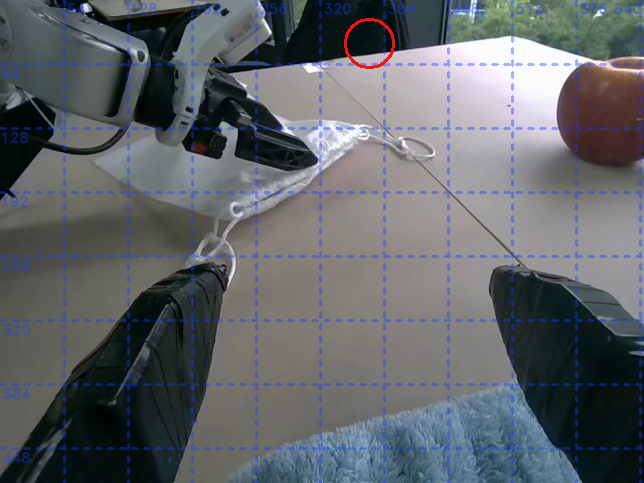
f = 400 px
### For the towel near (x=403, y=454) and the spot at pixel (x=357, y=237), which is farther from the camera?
spot at pixel (x=357, y=237)

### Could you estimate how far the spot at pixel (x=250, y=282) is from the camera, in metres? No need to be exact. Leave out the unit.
0.25

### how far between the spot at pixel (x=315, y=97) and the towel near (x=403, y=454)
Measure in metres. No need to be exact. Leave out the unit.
0.48

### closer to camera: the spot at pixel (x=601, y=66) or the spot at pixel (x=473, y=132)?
spot at pixel (x=601, y=66)

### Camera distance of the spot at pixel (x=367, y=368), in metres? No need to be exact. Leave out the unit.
0.20

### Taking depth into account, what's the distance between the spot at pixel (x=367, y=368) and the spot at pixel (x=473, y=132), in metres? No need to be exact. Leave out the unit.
0.30

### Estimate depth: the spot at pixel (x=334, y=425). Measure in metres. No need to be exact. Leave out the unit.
0.17

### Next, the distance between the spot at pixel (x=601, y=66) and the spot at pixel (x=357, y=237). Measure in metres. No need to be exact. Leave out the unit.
0.25

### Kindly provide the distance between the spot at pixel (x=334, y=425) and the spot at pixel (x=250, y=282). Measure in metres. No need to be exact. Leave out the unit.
0.11

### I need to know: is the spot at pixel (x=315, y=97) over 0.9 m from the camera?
no

